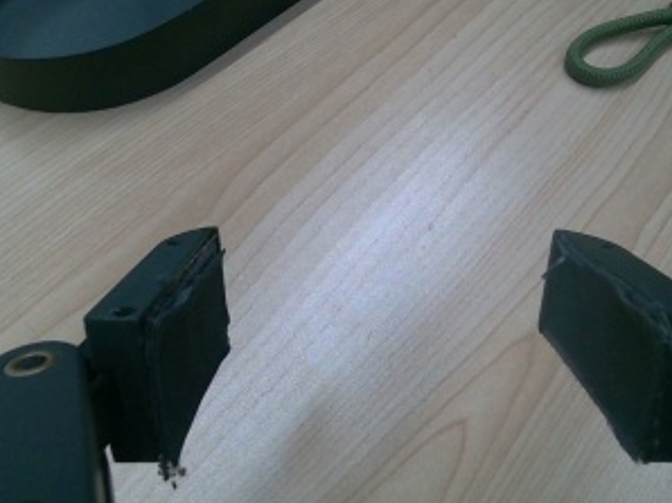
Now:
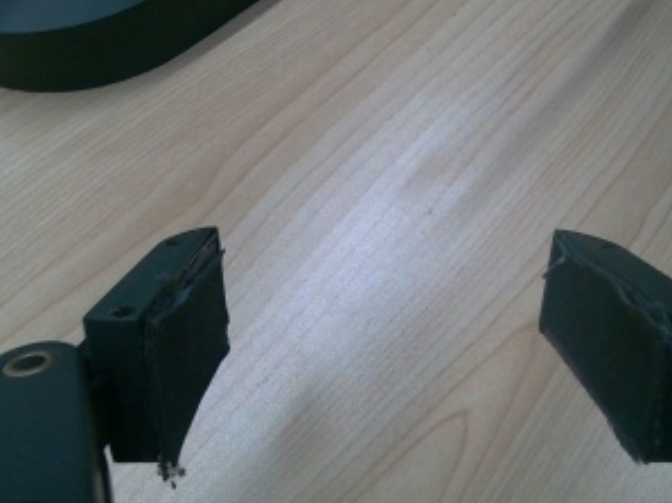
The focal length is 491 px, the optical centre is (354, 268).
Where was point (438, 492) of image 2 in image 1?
[437, 499]
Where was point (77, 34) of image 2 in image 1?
[94, 59]
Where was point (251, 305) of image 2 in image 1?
[257, 317]
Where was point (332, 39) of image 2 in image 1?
[336, 61]
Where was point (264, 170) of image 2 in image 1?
[271, 187]
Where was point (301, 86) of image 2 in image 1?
[306, 106]
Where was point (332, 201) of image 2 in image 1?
[336, 217]
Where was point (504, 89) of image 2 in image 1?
[502, 108]
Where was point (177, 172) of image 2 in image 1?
[187, 189]
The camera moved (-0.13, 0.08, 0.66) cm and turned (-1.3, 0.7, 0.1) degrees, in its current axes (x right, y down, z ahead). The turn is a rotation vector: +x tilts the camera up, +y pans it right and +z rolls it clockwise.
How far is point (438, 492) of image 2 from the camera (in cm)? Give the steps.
Match in image 1: (437, 499)
Lens distortion: small
Without the rotation = (437, 499) rotated by (1.3, -0.7, -0.1) degrees = (430, 485)
Shift in x = 430 - 438 = -8 px, too small to triangulate
Depth by eye ≈ 14.5 cm
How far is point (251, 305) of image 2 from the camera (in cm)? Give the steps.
Match in image 1: (257, 317)
Lens distortion: small
Without the rotation = (257, 317) rotated by (1.3, -0.7, -0.1) degrees = (251, 306)
Shift in y = 306 - 305 = 1 px, too small to triangulate
Depth by eye ≈ 16.9 cm
